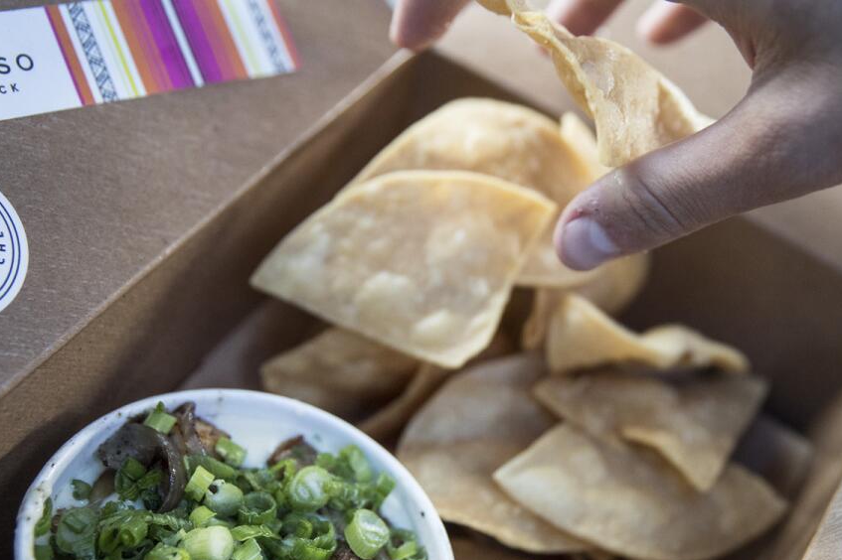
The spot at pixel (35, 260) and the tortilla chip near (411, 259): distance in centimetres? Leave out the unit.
9.5
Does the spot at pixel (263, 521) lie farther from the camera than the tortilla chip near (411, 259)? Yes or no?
No.
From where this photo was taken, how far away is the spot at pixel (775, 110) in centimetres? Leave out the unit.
26.8
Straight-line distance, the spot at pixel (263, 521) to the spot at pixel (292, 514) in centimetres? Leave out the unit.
0.8
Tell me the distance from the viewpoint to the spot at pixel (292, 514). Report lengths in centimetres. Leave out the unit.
28.0
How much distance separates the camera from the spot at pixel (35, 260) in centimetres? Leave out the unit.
27.2
